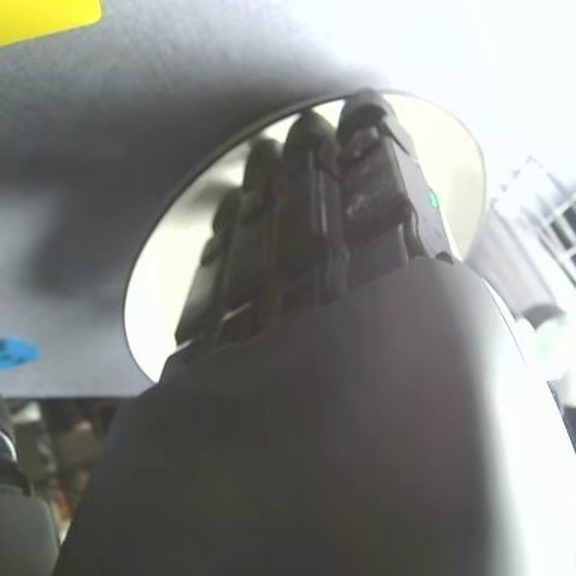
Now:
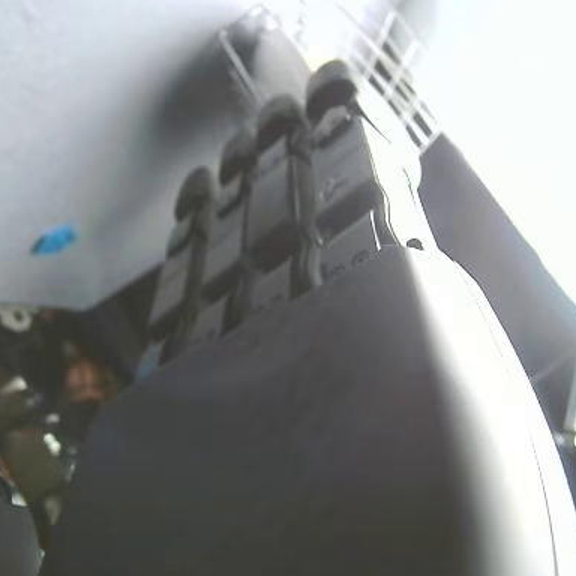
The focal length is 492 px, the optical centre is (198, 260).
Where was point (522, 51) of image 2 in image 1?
out of view
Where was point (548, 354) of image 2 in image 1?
out of view
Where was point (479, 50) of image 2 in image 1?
out of view
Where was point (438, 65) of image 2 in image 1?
out of view
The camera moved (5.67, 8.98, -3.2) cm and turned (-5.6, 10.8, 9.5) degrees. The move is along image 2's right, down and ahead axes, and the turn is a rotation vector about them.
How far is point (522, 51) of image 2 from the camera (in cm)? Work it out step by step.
Match in image 1: out of view, so can't triangulate
Estimated depth: about 47.8 cm
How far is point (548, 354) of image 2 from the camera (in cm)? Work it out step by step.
Match in image 1: out of view, so can't triangulate
Estimated depth: about 65.2 cm
